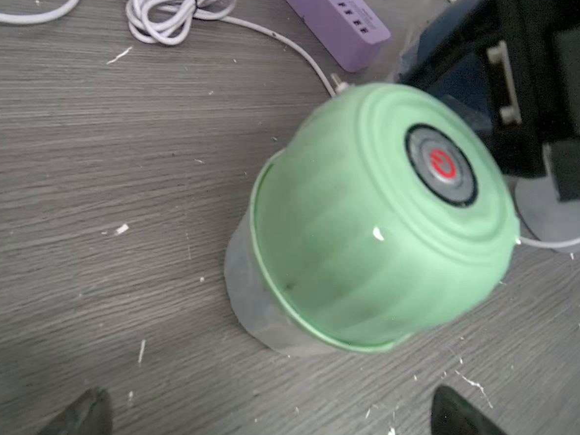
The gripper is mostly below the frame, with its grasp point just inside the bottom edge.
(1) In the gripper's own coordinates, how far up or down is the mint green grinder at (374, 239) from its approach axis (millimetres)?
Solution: It's 43 mm up.
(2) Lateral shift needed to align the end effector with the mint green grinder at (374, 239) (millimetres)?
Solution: 30 mm to the right, approximately.
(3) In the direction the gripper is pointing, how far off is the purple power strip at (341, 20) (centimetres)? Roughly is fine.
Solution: Around 27 cm to go.
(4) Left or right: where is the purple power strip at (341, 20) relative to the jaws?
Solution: Should be right.
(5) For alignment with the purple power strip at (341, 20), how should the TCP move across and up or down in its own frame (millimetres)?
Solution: Move 68 mm to the right and 105 mm up.
